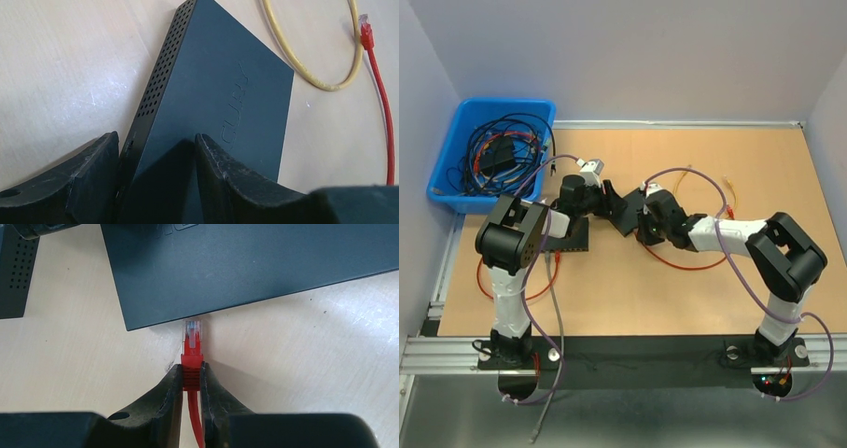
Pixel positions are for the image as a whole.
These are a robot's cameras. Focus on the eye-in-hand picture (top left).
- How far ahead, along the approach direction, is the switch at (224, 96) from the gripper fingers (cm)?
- 2.8cm
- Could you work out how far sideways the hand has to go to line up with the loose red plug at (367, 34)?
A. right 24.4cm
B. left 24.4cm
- A. right 24.4cm
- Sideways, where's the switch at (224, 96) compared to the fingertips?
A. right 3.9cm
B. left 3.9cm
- A. right 3.9cm
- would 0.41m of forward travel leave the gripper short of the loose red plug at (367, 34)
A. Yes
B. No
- B. No
